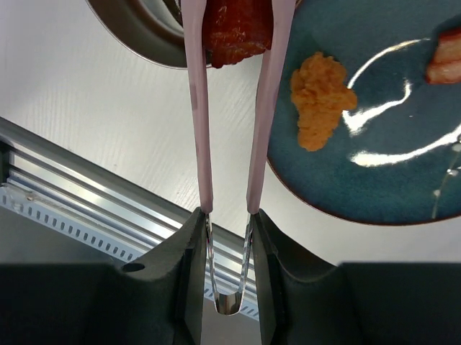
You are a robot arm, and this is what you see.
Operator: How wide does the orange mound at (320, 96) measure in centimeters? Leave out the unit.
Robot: 4.0
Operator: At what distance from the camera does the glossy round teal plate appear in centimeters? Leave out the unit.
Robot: 23.3
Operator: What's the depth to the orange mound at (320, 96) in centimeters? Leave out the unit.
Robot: 16.5
